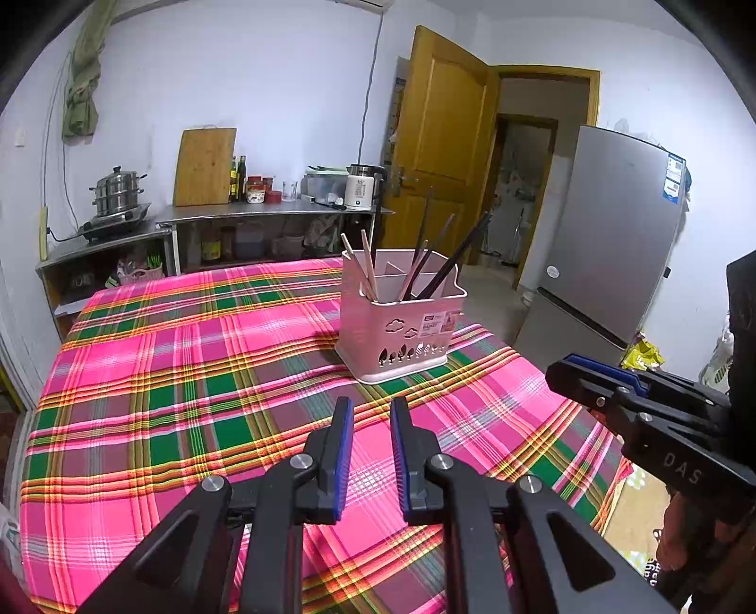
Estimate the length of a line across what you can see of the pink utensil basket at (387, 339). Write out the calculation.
Actual size ~ 15.4 cm
Opposite edges: (341, 313), (456, 322)
Size in the image = sqrt((456 - 341)**2 + (322 - 313)**2) = 115 px
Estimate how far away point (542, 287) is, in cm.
111.0
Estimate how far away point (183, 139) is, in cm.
104.1
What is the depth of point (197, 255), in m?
1.318
